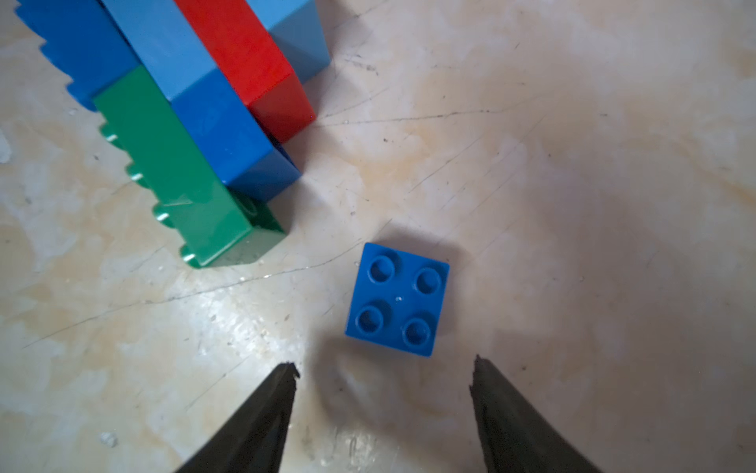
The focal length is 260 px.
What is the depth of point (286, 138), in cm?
11.8
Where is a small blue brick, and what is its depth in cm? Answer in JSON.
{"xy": [400, 286], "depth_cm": 9.7}
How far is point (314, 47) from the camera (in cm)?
10.8
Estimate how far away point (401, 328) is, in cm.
9.6
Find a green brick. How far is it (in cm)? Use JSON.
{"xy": [219, 220], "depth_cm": 8.6}
